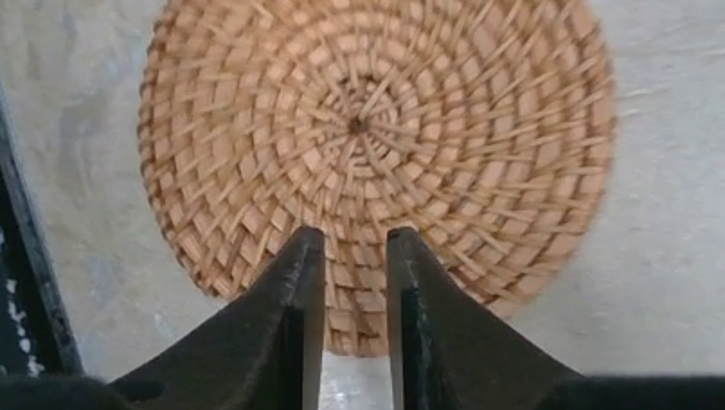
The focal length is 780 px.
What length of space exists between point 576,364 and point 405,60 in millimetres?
77

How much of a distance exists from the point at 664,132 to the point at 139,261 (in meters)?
0.125

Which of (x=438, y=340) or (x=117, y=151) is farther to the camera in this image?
(x=117, y=151)

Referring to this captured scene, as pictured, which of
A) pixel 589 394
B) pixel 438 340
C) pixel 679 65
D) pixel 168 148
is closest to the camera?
pixel 589 394

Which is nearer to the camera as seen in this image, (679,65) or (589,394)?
(589,394)

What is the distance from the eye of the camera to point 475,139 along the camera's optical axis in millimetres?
170

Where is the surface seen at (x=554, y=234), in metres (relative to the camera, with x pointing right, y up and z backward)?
(0.042, -0.006, -0.170)

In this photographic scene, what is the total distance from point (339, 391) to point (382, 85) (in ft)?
0.234

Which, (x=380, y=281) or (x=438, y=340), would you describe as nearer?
(x=438, y=340)

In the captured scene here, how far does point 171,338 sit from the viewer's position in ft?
0.623

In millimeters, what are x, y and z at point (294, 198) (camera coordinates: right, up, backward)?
(-16, 2, -180)

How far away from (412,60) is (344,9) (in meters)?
0.019

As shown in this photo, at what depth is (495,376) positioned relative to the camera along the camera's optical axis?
80 millimetres

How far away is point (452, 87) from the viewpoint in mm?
170

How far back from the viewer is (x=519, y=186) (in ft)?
0.555

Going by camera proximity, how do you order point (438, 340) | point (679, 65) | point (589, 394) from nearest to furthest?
point (589, 394)
point (438, 340)
point (679, 65)

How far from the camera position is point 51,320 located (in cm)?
19.8

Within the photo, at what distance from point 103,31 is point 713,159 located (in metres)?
0.143

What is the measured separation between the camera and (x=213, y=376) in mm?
84

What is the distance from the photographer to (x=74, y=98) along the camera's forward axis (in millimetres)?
190

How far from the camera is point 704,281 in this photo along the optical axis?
167mm

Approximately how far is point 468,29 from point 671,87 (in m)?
0.045

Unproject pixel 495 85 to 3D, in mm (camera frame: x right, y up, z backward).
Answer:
(29, 26, -169)
